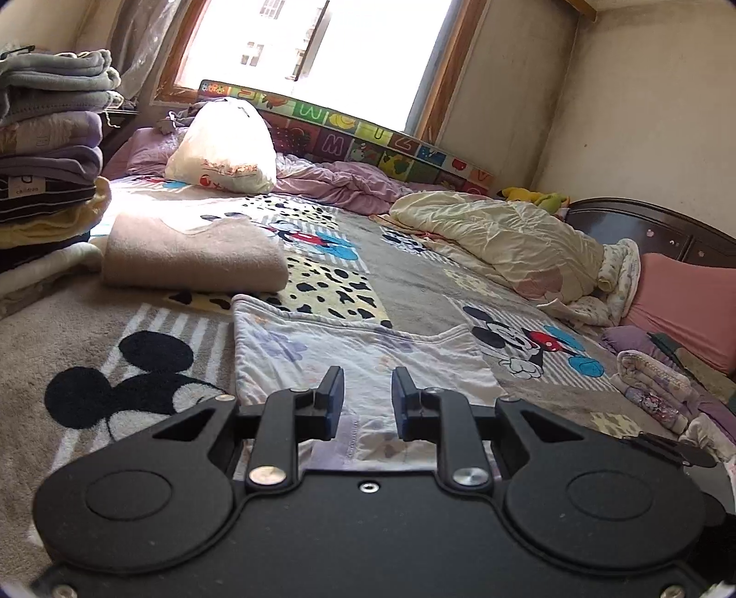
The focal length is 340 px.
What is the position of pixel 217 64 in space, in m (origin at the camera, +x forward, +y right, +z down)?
(1.394, -0.814, -1.241)

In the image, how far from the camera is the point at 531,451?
6.4 cm

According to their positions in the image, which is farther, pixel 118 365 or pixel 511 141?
pixel 511 141

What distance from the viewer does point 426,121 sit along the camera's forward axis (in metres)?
1.72

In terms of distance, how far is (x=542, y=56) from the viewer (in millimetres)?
1600

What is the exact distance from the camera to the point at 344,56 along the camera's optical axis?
154.9 centimetres

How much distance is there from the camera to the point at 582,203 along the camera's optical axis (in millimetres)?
1498

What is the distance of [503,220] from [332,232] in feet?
2.03

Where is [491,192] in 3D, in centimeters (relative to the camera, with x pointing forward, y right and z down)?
(193.7, 74.7, -63.2)

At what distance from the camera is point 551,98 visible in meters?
1.74

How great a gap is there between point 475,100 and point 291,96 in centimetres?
103.8

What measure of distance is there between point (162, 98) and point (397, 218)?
1418 millimetres

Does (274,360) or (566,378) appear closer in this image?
(274,360)

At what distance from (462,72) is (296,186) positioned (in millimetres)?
1235

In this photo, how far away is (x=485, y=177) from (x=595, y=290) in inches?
41.03

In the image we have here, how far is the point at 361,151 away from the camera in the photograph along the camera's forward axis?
5.540 ft

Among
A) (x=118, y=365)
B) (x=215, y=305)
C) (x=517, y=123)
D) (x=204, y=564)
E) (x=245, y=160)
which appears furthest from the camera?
(x=517, y=123)

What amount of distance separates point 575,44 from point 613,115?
777 mm

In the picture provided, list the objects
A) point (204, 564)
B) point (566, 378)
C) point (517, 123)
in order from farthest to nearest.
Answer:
point (517, 123) > point (566, 378) > point (204, 564)

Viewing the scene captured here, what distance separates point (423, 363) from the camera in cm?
40.2

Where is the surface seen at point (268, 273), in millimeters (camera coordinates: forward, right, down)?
(432, -132, -29)

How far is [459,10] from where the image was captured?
145.5 cm

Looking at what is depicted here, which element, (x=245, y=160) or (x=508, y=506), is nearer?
(x=508, y=506)
